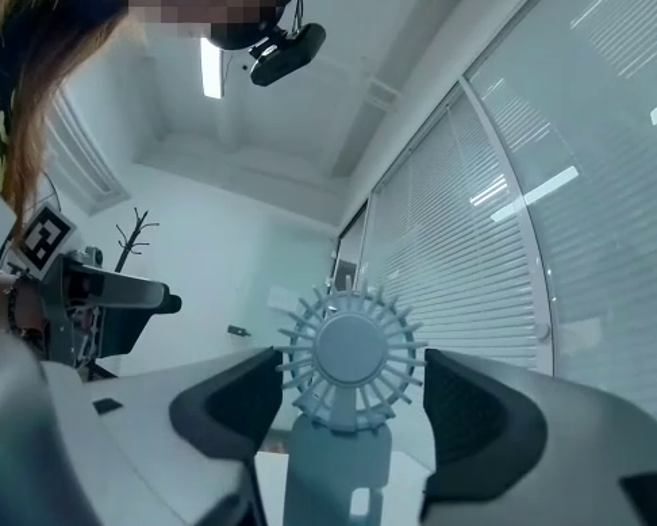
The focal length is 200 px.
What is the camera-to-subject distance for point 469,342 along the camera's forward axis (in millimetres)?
428

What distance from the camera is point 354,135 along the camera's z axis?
2.218m

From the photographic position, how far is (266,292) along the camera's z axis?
1983mm

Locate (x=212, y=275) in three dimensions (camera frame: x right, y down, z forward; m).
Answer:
(-1.137, 0.126, 1.911)

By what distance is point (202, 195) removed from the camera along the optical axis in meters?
2.130

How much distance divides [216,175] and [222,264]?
3.989 ft

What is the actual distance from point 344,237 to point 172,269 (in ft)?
6.062

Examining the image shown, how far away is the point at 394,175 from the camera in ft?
4.330

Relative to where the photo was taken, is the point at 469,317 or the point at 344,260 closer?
the point at 469,317

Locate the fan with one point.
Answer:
(352, 356)

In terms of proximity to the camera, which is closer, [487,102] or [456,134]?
[487,102]

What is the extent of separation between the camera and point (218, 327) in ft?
5.865

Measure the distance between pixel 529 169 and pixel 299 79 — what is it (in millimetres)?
2290

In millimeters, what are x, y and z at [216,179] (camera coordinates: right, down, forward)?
(-1411, -1017, 2308)

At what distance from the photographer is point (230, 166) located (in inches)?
95.06

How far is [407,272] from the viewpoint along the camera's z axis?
82.1 centimetres

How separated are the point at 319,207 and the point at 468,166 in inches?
82.74

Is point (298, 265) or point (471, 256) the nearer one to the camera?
point (471, 256)
